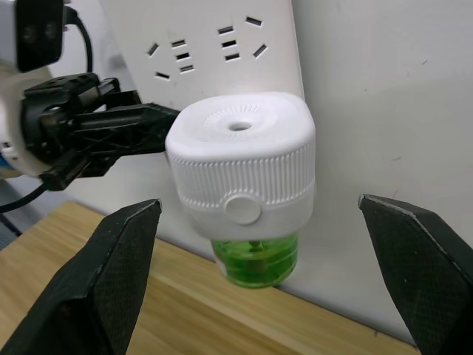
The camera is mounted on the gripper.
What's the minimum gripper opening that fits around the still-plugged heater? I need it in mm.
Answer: Roughly 51 mm.
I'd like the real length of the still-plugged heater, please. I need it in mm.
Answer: Roughly 98 mm.
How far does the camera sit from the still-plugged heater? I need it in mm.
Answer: Roughly 94 mm.
